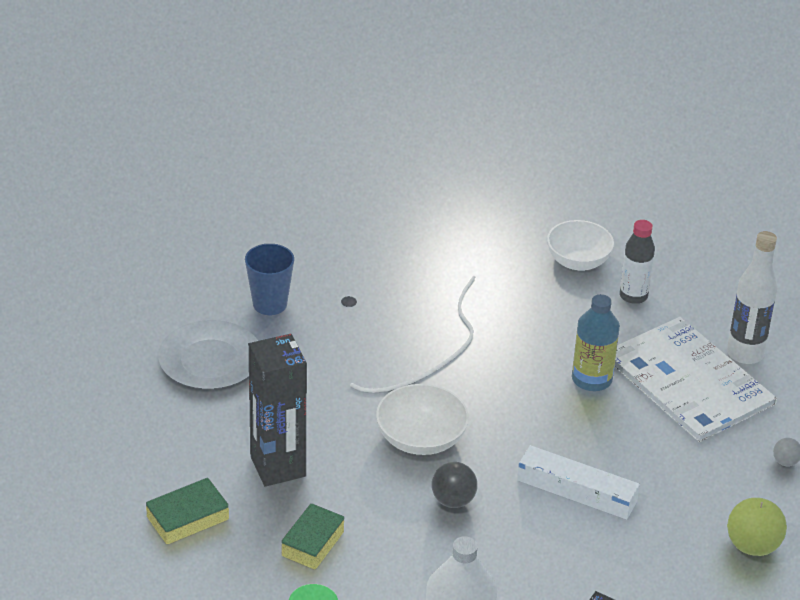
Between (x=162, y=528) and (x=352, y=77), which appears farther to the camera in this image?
(x=352, y=77)

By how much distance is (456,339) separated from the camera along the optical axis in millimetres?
3306

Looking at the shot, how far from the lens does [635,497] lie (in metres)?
3.020

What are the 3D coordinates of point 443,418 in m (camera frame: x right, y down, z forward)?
(0.066, 0.179, 3.152)

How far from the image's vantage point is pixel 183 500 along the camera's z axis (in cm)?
297.2

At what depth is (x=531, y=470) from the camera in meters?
3.042

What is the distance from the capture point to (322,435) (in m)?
3.128

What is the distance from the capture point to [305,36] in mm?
3964

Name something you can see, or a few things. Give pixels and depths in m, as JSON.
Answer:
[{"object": "bottle", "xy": [754, 304], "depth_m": 3.207}, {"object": "sponge", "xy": [312, 536], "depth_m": 2.924}]

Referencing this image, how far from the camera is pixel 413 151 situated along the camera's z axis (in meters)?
3.690

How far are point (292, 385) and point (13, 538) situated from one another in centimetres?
45.1

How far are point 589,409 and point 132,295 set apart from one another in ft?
2.501

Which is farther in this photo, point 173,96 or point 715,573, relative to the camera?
point 173,96

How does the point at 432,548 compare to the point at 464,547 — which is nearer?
the point at 464,547

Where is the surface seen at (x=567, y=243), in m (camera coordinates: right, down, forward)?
(0.280, -0.095, 3.489)

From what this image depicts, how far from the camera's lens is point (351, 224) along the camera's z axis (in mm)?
3524

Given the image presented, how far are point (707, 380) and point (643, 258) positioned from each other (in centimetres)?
23.2

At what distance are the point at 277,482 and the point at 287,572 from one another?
17.5 centimetres
